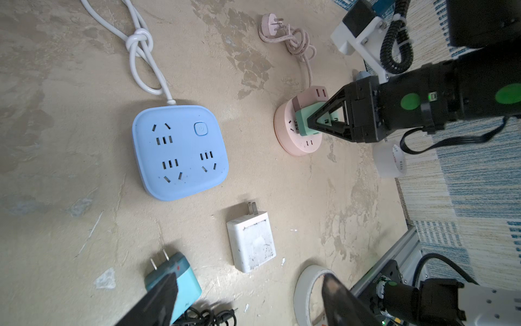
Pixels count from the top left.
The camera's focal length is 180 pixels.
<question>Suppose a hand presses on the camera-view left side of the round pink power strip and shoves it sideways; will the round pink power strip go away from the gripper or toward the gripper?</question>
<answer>away from the gripper</answer>
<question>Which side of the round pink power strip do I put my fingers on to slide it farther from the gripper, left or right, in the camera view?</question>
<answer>left</answer>
